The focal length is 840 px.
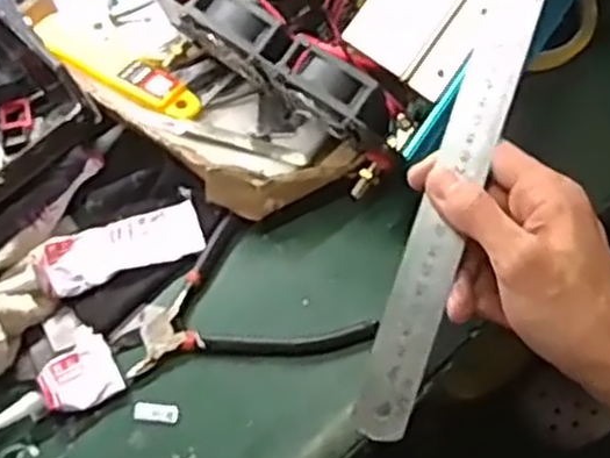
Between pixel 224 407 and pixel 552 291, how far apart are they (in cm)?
20.4

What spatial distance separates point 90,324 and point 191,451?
0.096 m

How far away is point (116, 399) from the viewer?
495 millimetres

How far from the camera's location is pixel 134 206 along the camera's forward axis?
0.557 metres

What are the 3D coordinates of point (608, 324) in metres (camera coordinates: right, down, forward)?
(0.135, 0.042, 0.371)

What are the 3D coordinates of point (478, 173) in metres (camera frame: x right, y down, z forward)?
(0.087, -0.028, 0.414)

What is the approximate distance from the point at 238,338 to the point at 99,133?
0.162 m

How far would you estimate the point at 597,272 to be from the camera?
1.240 ft

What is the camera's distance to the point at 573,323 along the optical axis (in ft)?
1.215

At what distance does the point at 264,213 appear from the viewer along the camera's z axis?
516 mm

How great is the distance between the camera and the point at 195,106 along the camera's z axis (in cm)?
54.2

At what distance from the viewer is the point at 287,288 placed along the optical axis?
517mm

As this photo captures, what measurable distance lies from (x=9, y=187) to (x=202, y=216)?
0.374 ft

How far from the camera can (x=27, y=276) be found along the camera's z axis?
1.677 feet

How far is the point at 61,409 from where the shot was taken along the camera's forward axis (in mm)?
487

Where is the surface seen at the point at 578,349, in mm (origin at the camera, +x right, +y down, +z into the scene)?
(122, 52, 373)
